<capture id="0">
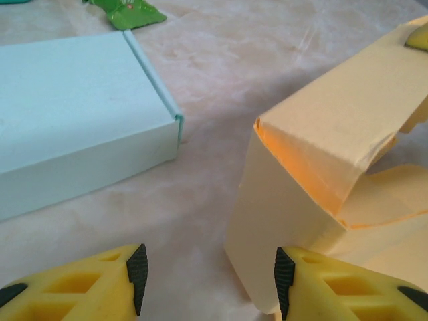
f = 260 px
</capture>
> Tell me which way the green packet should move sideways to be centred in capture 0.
right
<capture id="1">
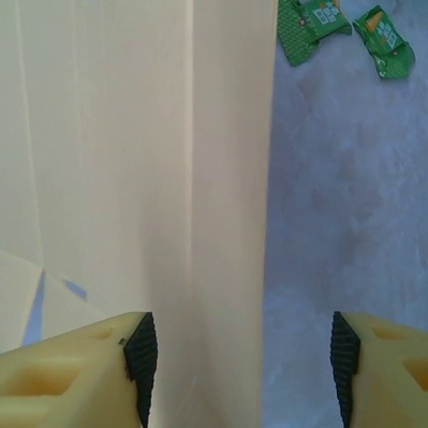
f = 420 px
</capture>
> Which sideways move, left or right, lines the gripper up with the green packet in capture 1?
right
